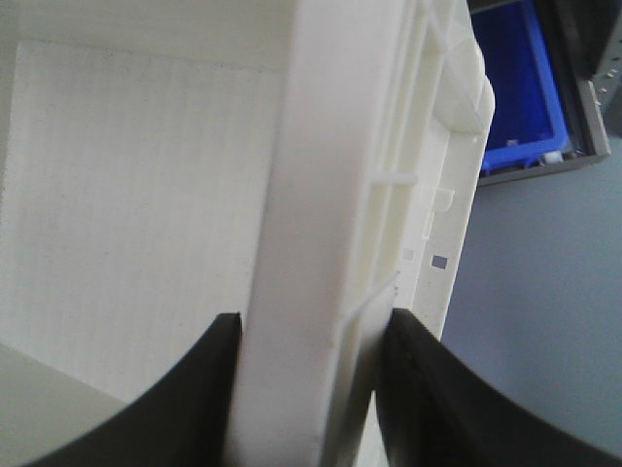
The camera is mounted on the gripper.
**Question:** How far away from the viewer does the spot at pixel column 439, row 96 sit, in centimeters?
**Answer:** 19.0cm

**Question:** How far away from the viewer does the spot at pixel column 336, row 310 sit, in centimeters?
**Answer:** 7.6cm

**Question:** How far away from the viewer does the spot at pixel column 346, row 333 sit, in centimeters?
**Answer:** 8.2cm

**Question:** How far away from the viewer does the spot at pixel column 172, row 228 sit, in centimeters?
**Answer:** 34.2cm

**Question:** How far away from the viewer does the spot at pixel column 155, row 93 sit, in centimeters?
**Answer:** 33.7cm

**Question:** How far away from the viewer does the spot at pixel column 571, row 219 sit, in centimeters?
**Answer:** 109.9cm

